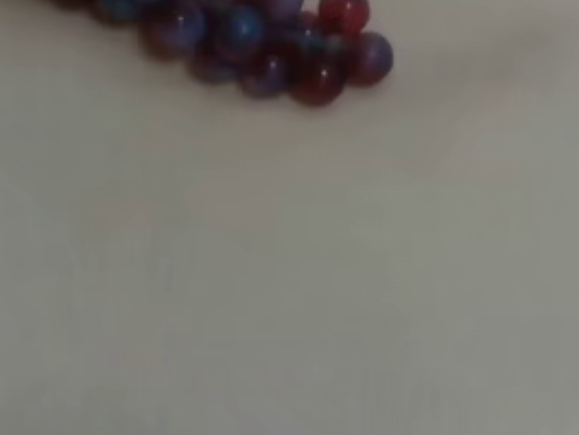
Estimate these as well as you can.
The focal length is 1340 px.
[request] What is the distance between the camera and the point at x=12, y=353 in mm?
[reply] 431 mm
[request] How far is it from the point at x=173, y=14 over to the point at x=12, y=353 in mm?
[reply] 131 mm
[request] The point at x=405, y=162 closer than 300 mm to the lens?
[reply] Nope
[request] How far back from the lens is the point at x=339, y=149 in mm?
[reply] 460 mm
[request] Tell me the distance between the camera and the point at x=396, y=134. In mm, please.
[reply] 461 mm
